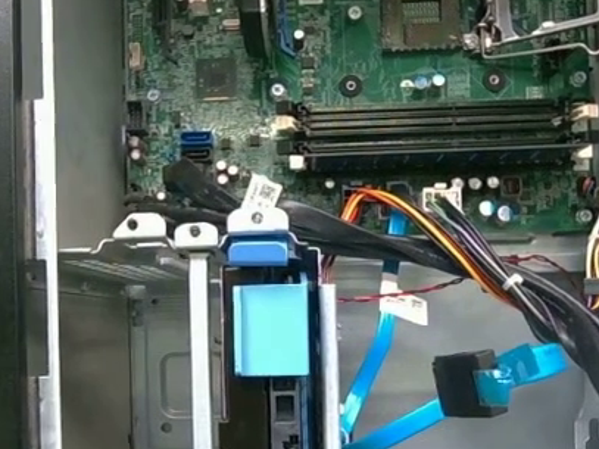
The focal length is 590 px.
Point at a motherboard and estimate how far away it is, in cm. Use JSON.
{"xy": [324, 72], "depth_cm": 30.8}
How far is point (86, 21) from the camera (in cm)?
25.1
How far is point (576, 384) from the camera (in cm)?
31.6
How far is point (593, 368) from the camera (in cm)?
21.1
